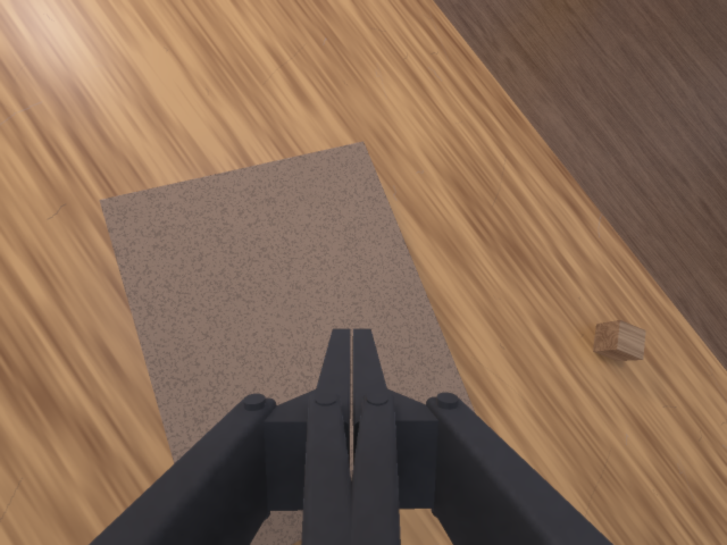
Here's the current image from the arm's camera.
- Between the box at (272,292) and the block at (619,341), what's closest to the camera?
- That would be the box.
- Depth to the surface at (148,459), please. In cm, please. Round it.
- Around 22 cm.
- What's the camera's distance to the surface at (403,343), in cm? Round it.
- About 24 cm from the camera.
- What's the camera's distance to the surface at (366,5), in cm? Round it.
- The depth is 33 cm.
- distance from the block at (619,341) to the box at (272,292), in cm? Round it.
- 24 cm
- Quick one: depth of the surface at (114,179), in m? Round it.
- About 0.25 m from the camera.
